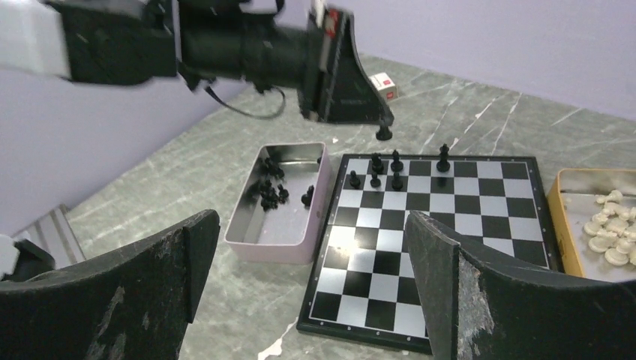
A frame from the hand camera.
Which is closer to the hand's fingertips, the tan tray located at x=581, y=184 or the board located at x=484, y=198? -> board
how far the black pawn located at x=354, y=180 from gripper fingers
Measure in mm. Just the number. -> 348
